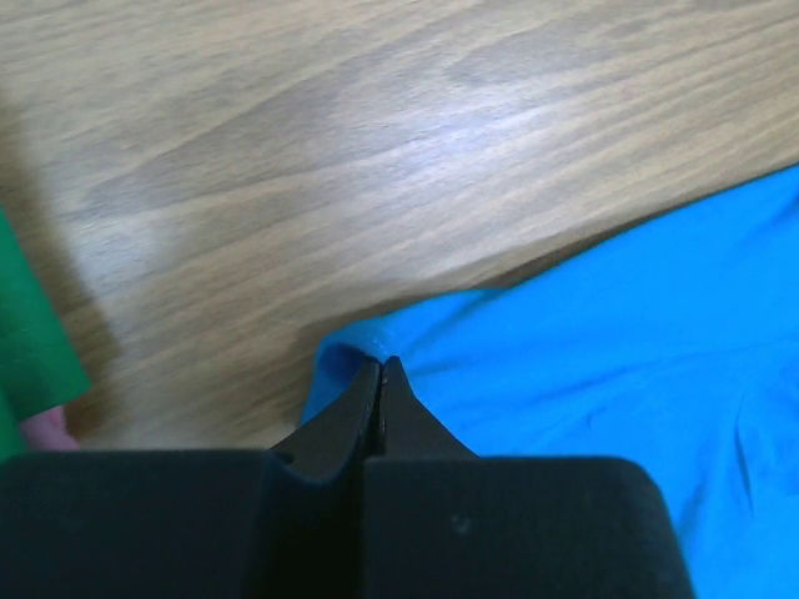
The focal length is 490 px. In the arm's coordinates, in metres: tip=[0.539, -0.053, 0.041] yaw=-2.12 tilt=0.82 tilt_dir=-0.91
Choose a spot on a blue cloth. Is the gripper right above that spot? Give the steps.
Blue cloth: at (599, 350)
Where the gripper would land: (371, 350)
Gap right in the picture ≈ 0.095 m
Gap up in the picture ≈ -0.008 m
Picture right, in the arm's axes = (cos(yaw), sin(yaw)) = (cos(-2.12), sin(-2.12)) = (-0.522, -0.853)
Picture up, in the arm's axes = (-sin(yaw), cos(yaw)) = (0.853, -0.522)
Move = gap right × picture right + gap up × picture up = 0.095 × (-0.522, -0.853) + (-0.008) × (0.853, -0.522) = (-0.056, -0.077) m
New position = tip + move = (0.539, -0.053) + (-0.056, -0.077) = (0.483, -0.130) m
Length of the move = √((-0.056)² + (-0.077)²) = 0.095 m
Lined up (within 0.02 m)? 0.095 ≥ 0.02, so no
